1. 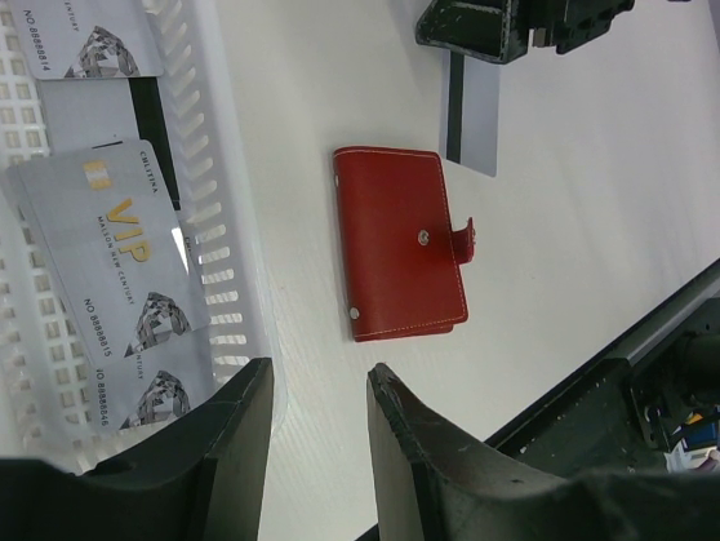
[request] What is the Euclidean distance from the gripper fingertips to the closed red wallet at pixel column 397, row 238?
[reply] 15.2cm.
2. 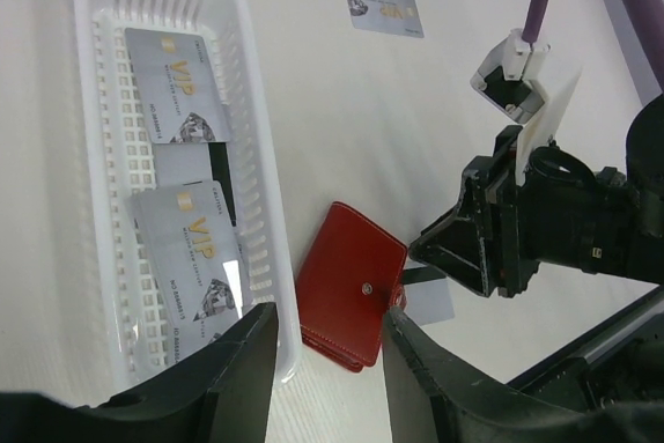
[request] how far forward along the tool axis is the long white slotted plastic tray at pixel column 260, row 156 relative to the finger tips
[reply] 15.4cm.
